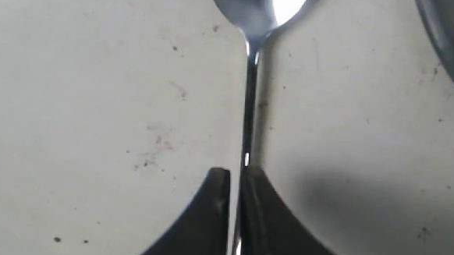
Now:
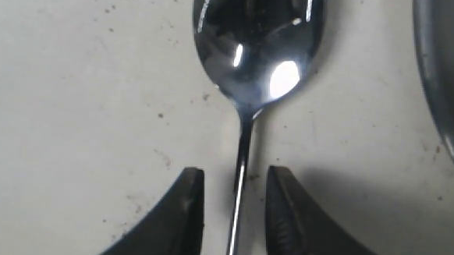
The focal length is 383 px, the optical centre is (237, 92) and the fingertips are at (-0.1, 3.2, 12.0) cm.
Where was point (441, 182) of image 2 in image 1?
[441, 104]
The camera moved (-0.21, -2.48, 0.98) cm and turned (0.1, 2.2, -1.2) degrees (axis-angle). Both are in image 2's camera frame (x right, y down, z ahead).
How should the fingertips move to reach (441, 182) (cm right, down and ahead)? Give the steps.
Match in image 1: (441, 104)
Lens distortion: small
With the camera's turn undone = (441, 104) rotated by (-0.1, -2.2, 1.2) degrees = (422, 108)
Shift in y = 108 − 182 = -74 px
Pixels from centre = 108 − 92 = 16 px
Depth = (focal length × move down − pixels from centre × move ahead) / shift = (383 × (-2.48) − 16 × 0.98) / (-74) = (-949.84 − 15.68) / (-74) = -965.52 / (-74) = 13.0 cm
Right of the camera = (x − centre x) × depth / focal length = (441 − 237) × 13.0 / 383 = 6.9 cm
Down from the camera = (y − centre y) × depth / focal length = (182 − 92) × 13.0 / 383 = 3.1 cm
From the fingertips = (right, down, depth) − fingertips = (6.9, 3.1, 13.0) − (-0.1, 3.2, 12.0) = (7.0, -0.1, 1.0) cm
If I closed now, would that point be between the fingertips? no
